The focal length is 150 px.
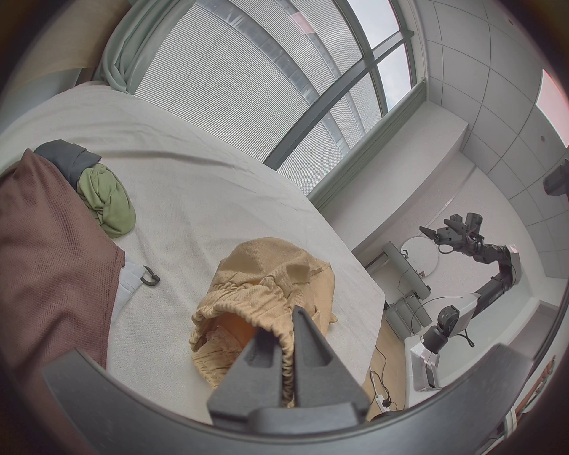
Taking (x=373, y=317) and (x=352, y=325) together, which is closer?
(x=352, y=325)

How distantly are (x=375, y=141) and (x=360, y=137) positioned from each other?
227 mm

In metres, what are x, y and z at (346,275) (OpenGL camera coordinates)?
(0.303, -0.230, -0.692)

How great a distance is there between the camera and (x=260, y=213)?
54.4cm

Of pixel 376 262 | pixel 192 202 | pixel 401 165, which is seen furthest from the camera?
pixel 376 262

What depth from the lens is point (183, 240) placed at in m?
0.251

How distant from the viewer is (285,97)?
106.7 cm

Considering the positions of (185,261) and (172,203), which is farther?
(172,203)

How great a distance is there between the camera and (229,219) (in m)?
0.390

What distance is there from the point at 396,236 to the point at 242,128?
8.693ft

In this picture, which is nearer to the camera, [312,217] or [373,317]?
[373,317]

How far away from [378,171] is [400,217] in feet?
3.012

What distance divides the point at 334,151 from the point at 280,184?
1056 mm

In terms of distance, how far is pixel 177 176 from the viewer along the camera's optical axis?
1.153 feet

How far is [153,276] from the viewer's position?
16.9cm

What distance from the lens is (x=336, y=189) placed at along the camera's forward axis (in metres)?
2.071

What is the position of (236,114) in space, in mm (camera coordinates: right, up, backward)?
(-367, 885, -998)

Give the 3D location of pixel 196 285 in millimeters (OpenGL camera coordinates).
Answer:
(-139, -91, -215)

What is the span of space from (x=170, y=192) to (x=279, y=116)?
130.0 cm

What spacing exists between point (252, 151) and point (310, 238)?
106.5 cm

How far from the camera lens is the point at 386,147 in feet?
5.980

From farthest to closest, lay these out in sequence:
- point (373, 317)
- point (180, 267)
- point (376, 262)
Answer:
1. point (376, 262)
2. point (373, 317)
3. point (180, 267)

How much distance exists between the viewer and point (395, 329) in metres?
1.668
